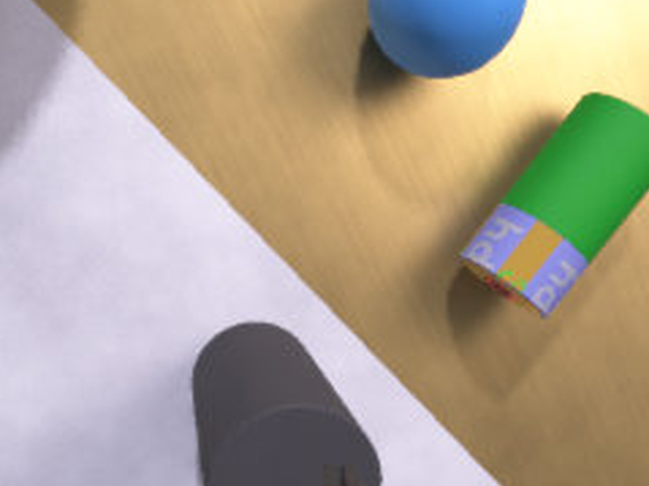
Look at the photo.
### Nearer to camera: the cylinder at x=272, y=443, or the battery at x=568, y=202?
Options: the cylinder | the battery
the cylinder

### Checking: how far is pixel x=131, y=370 from the cylinder at x=272, y=443?
Options: 0.09 m | 0.17 m
0.09 m

### How far would I have to move to get from the battery at x=568, y=202 to pixel x=283, y=188 in a straight line?
Options: 0.30 m | 0.04 m | 0.08 m | 0.16 m
0.08 m

### Is pixel x=283, y=188 more distant from the camera than 0.5 m?
Options: No | Yes
No

